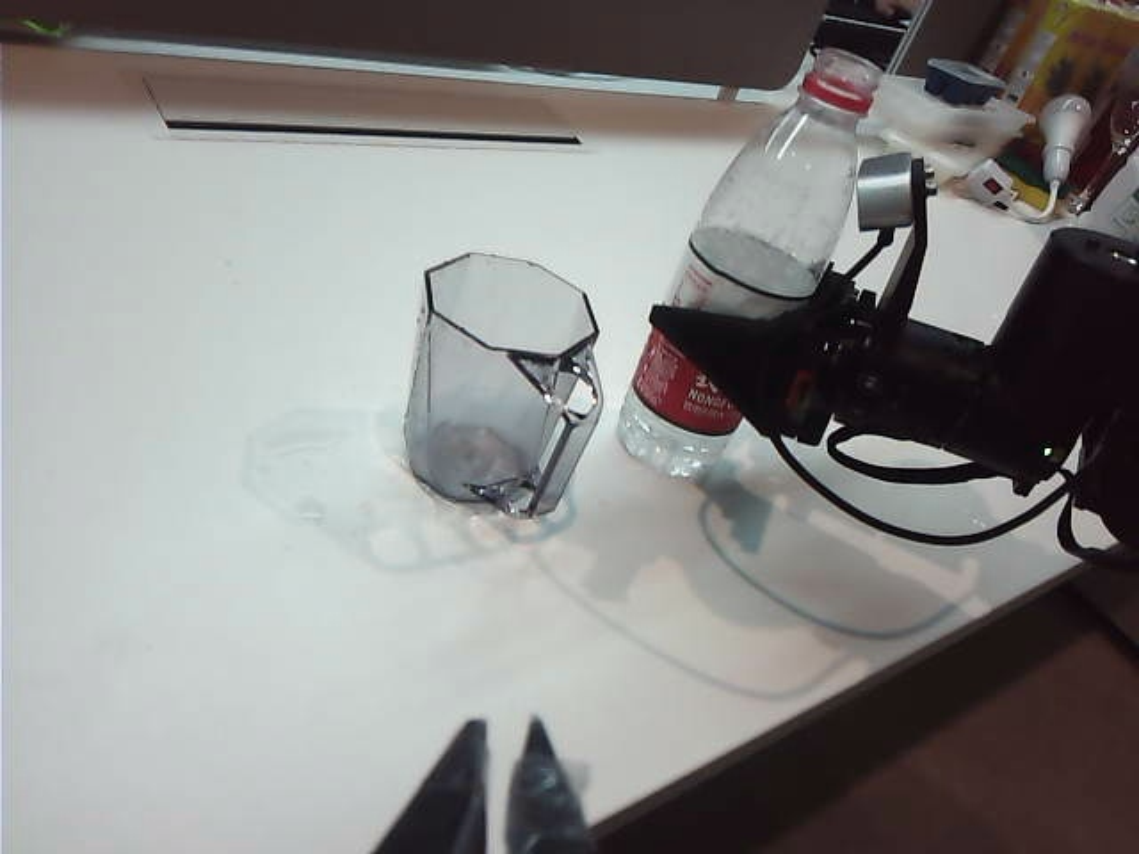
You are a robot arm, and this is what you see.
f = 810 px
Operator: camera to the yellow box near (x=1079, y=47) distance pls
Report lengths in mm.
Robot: Approximately 1077 mm.
